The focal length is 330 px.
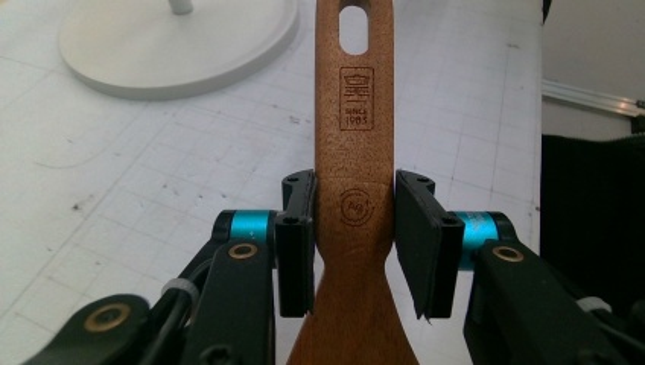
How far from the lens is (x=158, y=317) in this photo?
5.9 centimetres

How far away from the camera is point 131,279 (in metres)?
0.174

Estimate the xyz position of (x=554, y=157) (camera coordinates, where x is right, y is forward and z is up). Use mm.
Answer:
(165, 234, 18)

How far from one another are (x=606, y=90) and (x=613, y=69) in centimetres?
7.4

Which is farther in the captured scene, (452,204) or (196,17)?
(196,17)

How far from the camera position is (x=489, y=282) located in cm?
6.4

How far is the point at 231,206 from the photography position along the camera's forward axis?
19.7cm

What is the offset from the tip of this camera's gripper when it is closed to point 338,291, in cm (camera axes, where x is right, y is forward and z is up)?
(-0.5, -2.1, -2.3)

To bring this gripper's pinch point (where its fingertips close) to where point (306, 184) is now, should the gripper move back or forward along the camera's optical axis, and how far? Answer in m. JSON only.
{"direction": "back", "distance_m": 0.024}

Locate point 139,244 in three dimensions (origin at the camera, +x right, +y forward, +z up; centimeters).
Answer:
(-10.3, 18.5, -3.5)

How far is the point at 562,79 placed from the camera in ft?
4.010

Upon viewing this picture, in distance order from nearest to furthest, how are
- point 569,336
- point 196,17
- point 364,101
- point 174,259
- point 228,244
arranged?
1. point 569,336
2. point 228,244
3. point 364,101
4. point 174,259
5. point 196,17

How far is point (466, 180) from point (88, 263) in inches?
8.80

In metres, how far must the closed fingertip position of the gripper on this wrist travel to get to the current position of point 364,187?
0.024

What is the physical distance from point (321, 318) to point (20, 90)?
0.310 m

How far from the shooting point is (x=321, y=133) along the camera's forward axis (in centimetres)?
9.3

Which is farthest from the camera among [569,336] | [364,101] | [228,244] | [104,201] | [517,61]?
[517,61]

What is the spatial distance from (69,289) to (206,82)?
0.156m

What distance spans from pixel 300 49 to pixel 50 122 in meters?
0.196

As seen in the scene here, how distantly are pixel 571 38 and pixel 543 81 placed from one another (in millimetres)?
204

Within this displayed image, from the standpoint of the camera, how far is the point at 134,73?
247 mm

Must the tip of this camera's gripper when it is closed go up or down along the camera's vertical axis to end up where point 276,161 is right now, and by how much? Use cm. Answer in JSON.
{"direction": "up", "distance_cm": 2.1}

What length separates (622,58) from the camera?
1.139 metres

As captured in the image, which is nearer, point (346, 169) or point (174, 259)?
point (346, 169)

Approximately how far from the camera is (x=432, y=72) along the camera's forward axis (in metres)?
0.260

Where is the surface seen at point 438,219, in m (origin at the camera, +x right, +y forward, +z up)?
(0.025, 0.072, -0.008)

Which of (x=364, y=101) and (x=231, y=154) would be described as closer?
(x=364, y=101)
